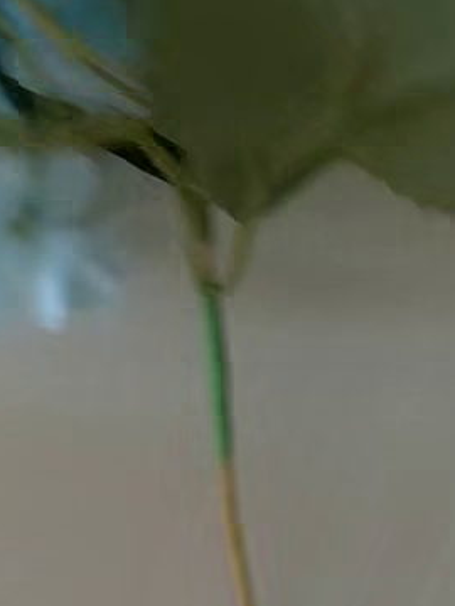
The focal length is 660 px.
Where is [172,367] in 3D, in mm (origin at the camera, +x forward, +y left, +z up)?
(179, 15, -17)

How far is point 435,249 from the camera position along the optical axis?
0.175 metres

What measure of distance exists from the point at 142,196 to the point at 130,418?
0.200 ft

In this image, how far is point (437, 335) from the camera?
18.3 cm

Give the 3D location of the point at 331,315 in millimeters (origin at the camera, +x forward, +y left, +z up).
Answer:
(178, -28, -3)

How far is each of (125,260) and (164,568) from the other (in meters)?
0.096

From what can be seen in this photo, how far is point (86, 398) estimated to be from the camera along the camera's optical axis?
179 millimetres

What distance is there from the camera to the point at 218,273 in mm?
172

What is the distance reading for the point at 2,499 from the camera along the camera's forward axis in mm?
186

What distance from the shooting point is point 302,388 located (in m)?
0.184

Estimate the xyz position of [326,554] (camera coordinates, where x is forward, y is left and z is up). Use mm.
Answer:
(203, -31, -78)

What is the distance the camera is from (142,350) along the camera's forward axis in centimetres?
17.6

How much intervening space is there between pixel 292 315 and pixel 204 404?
3.5cm

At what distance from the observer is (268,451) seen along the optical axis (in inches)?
7.46

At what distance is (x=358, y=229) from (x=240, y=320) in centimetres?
3.9

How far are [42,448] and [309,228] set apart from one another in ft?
0.307

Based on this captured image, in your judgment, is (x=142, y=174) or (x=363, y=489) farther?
(x=363, y=489)

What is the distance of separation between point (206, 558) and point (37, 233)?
4.26 inches

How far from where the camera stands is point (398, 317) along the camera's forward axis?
18.0cm
